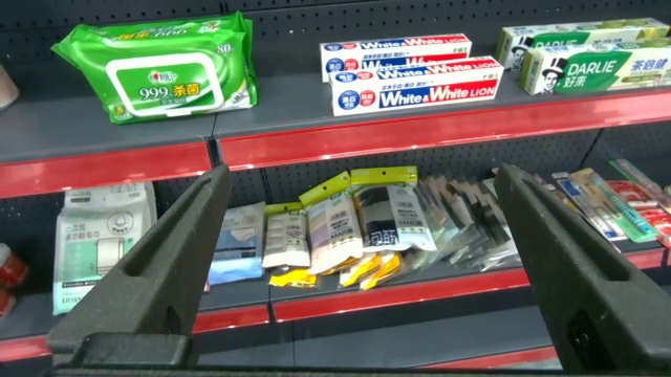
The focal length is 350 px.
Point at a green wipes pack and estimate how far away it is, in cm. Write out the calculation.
Pixel: (169, 68)
Endpoints: (85, 75), (250, 62)
Span in the image = √((250 - 85)² + (75 - 62)²) = 166 px
True span ≈ 18.3 cm
Distance from the camera = focal length × true span / span in the image = 350 × 18.3 / 166 = 38.6 cm
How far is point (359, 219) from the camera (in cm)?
75.2
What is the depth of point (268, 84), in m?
0.505
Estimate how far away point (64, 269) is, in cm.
70.3
